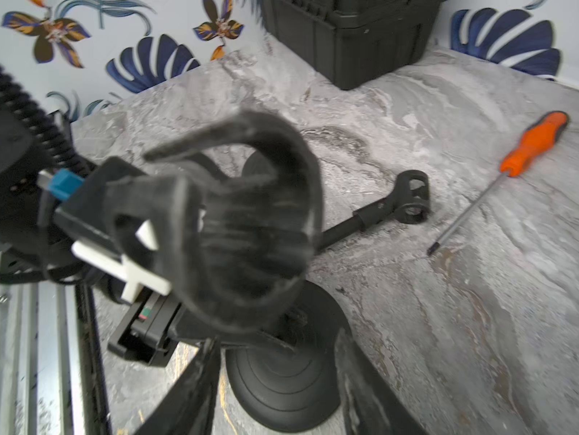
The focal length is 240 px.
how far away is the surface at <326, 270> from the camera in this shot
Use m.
0.263 meters
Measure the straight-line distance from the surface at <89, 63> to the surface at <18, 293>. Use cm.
47.8 centimeters
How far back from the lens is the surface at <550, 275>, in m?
0.241 meters
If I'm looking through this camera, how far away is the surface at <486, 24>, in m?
0.459 meters
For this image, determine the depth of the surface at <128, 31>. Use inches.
20.5 inches
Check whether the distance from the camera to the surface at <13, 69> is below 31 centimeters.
No
